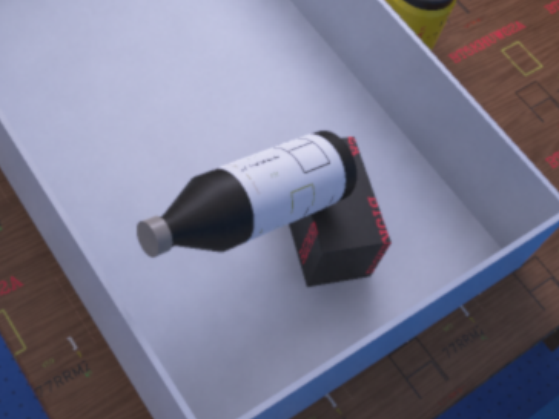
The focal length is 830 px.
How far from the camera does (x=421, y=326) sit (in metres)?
0.78

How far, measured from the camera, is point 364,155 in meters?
0.90

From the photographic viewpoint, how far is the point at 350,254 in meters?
0.77

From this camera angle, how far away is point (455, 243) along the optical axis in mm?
866

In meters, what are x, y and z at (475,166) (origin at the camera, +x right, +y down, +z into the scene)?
(0.198, -0.043, 0.848)

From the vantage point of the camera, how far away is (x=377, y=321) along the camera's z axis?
807 mm

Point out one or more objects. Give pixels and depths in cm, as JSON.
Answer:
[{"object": "bottle", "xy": [254, 195], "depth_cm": 66.3}]

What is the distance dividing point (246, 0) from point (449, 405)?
1.690ft

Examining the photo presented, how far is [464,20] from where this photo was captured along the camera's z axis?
1.03m

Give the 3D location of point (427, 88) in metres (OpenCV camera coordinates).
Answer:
(0.152, -0.124, 0.855)

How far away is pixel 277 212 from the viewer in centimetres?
68.1

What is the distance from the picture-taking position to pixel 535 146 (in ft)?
3.12
